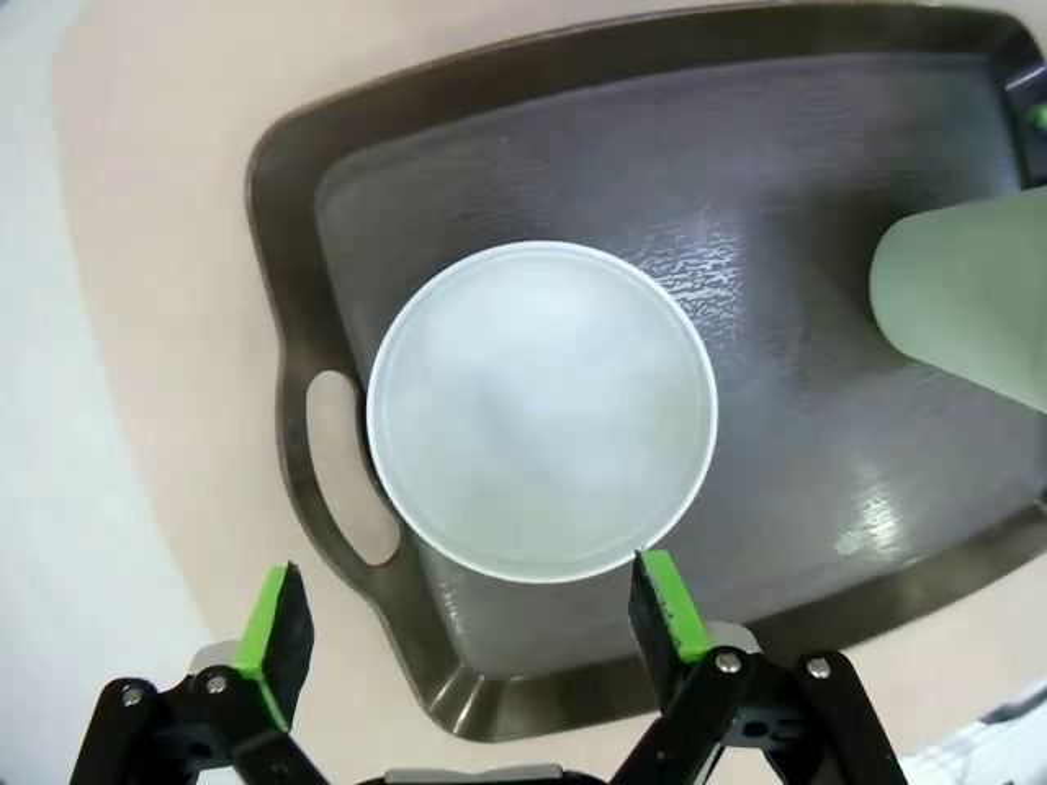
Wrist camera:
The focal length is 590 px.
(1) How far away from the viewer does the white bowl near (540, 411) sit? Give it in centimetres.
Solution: around 22.2 cm
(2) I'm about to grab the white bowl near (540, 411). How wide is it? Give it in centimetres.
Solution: around 11.6 cm
